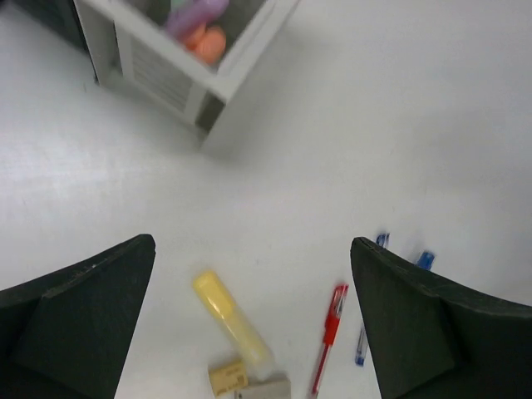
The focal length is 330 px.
Q: Measure how far the orange marker at (209, 41) is from the gripper's fingertips. I need it in cm. Return JSON.
A: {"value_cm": 13.2}
Q: How big is the sideways gap from the hand to the pink marker at (198, 15), and which way in cm? Return JSON. Positive means right.
A: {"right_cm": -3.5}
Q: Forward distance along the tool axis, fingertips to the pink marker at (198, 15) in cm? Return JSON.
A: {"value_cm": 13.6}
